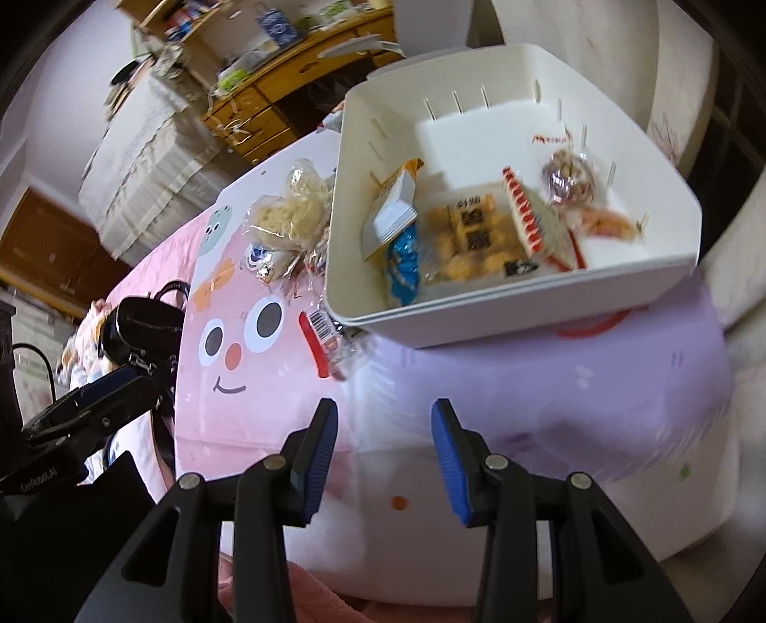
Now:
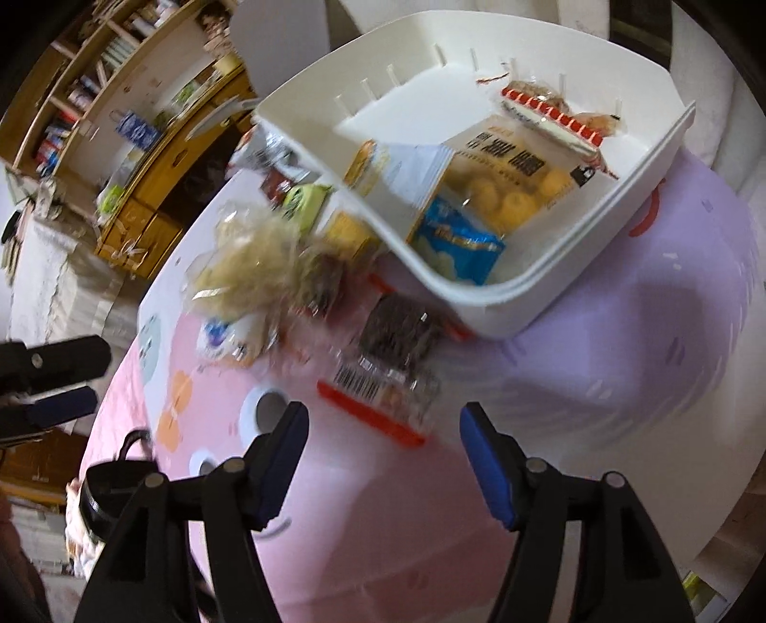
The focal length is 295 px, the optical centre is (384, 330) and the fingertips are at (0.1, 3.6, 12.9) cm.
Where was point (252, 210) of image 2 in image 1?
[311, 179]
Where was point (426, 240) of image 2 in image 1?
[386, 262]
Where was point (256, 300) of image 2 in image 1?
[286, 246]
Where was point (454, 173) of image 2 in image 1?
[439, 220]
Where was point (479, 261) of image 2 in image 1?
[404, 292]
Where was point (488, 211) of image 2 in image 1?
[441, 260]
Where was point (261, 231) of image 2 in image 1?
[310, 199]
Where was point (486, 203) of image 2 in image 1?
[442, 254]
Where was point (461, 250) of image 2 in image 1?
[395, 280]
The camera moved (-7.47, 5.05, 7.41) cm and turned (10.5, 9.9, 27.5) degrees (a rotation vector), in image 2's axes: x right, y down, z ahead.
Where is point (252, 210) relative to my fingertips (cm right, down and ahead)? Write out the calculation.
Same point in image 1: (311, 179)
Lens distortion: noticeable, but triangulation still works here
Without the rotation = (311, 179) rotated by (-10.5, -9.9, -27.5) degrees = (211, 294)
Shift in y = 294 - 210 = 84 px
Pixels from centre = 294 - 330 = -36 px
Depth = (focal length × move down - pixels from centre × move ahead) / shift = (295 × 5.05 - (-36) × 7.41) / 84 = (1489.75 - (-266.76)) / 84 = 1756.51 / 84 = 20.9 cm
Right of the camera ≈ -10.8 cm
Down from the camera ≈ -9.9 cm
From the fingertips = (right, down, depth) - fingertips = (-10.8, -9.9, 20.9) - (0.1, 3.6, 12.9) = (-10.9, -13.5, 8.0) cm
Is that point where the fingertips would close? no
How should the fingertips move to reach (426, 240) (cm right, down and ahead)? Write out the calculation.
Same point in image 1: (386, 262)
Lens distortion: small
Without the rotation = (386, 262) rotated by (-10.5, -9.9, -27.5) degrees = (318, 333)
Shift in x = 318 - 426 = -108 px
Pixels from centre = 318 - 384 = -66 px
Depth = (focal length × move right - pixels from centre × move ahead) / shift = (295 × (-7.47) - (-66) × 7.41) / (-108) = (-2203.65 - (-489.06)) / (-108) = -1714.59 / (-108) = 15.9 cm
Right of the camera ≈ 2.3 cm
Down from the camera ≈ -5.0 cm
From the fingertips = (right, down, depth) - fingertips = (2.3, -5.0, 15.9) - (0.1, 3.6, 12.9) = (2.2, -8.6, 3.0) cm
Is that point where the fingertips would close? no
